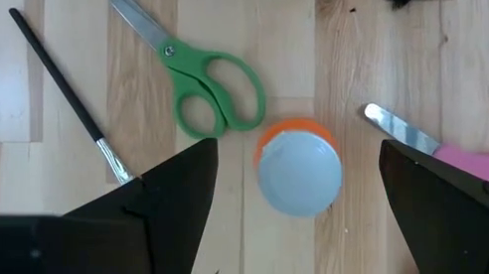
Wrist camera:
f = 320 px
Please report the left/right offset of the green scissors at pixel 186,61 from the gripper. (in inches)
left 2.5

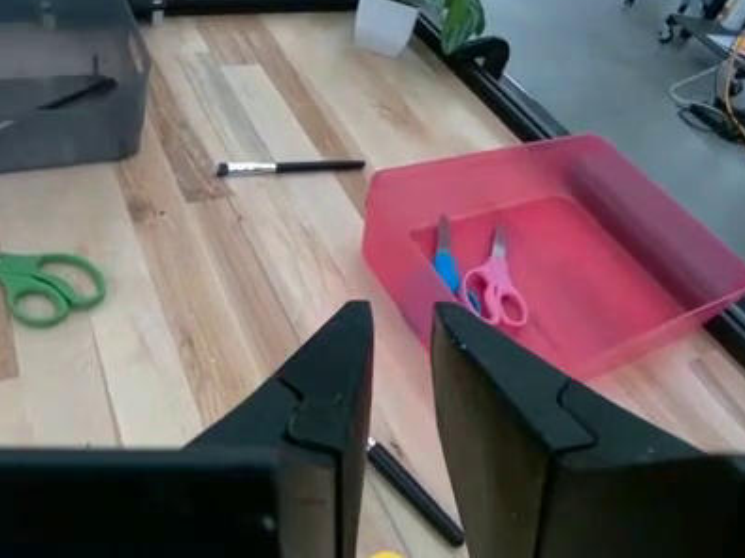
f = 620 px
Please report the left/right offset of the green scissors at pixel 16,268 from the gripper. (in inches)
left 8.8

